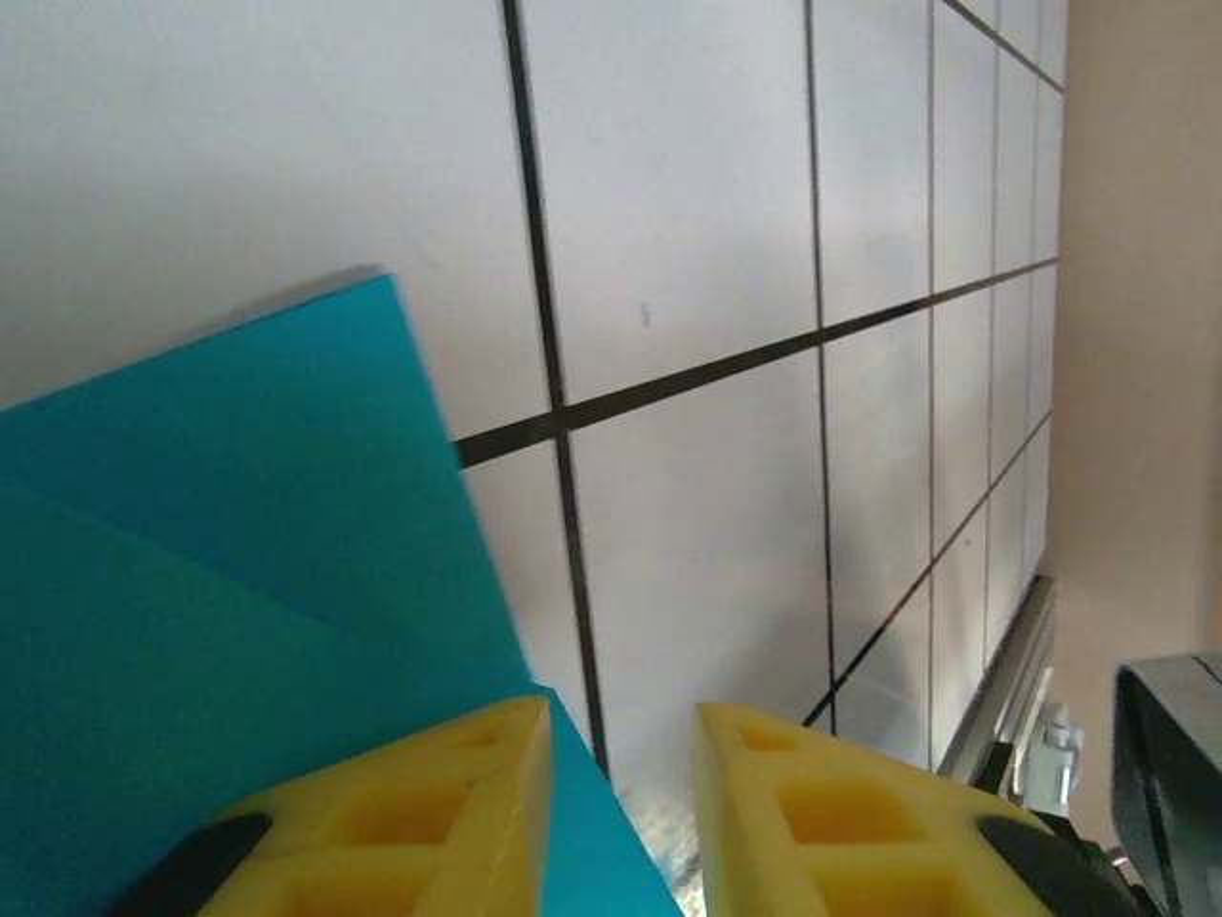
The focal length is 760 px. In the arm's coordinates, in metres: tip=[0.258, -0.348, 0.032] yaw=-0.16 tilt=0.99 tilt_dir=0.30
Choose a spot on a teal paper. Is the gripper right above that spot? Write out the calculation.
Teal paper: pixel (249, 577)
Going straight down, the gripper lands at: (548, 715)
Error right in the image: about -0.036 m
Error up in the image: about 0.024 m
Image right, in the arm's axes = (cos(yaw), sin(yaw)) = (cos(-0.16), sin(-0.16)) = (0.987, -0.159)
Image up, in the arm's axes = (-sin(yaw), cos(yaw)) = (0.159, 0.987)
Move = error right * image right + error up * image up = -0.036 * (0.987, -0.159) + 0.024 * (0.159, 0.987) = (-0.032, 0.029) m
Goal = tip + move = (0.258, -0.348) + (-0.032, 0.029) = (0.226, -0.319) m
Distance to move = sqrt((-0.032)^2 + 0.029^2) = 0.043 m
Lined up (within 0.02 m)? 0.043 >= 0.02, so no
